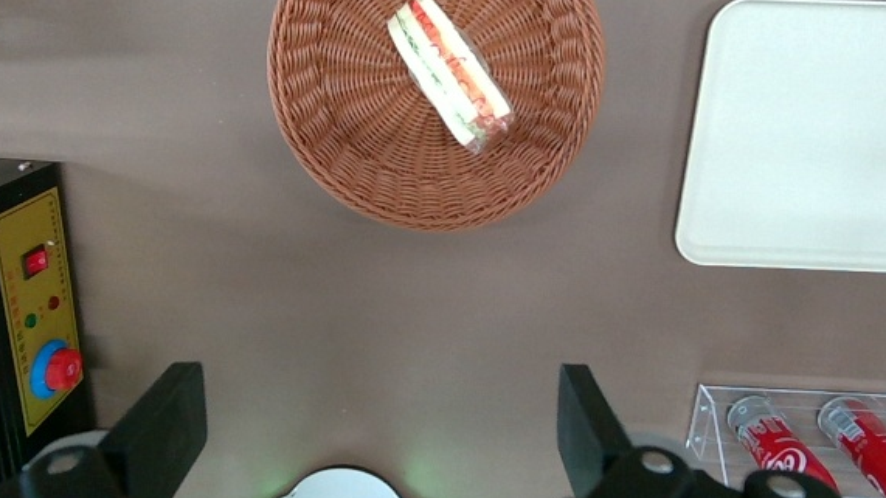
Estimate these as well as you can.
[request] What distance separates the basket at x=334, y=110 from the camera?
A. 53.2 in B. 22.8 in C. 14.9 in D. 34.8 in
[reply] B.
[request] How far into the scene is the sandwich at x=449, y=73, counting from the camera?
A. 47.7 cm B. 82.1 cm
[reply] A.
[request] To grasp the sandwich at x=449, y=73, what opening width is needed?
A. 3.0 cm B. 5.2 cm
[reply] B.
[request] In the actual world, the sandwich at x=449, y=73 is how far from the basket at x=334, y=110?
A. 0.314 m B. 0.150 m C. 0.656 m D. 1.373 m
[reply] B.
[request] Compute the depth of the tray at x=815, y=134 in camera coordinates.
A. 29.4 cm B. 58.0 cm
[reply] B.
